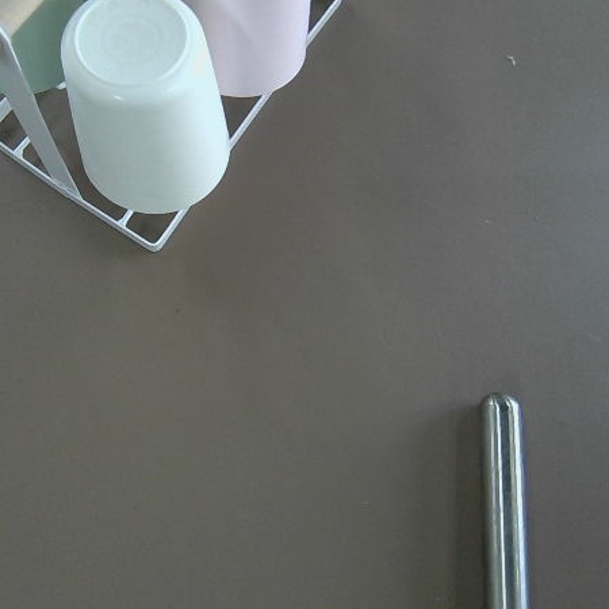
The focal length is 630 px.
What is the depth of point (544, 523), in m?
0.385
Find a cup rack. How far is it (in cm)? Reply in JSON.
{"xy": [29, 125], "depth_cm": 30.4}
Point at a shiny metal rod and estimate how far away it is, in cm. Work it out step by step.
Position in the image: (501, 409)
Edges: (485, 502), (524, 501)
Apparent size = √((524 − 485)² + (502 − 501)²) = 39 px
Physical size ≈ 2.2 cm
Depth = focal length × physical size / apparent size = 630 × 2.2 / 39 = 35.5 cm
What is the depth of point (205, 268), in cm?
39.6
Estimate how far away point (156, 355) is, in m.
0.383
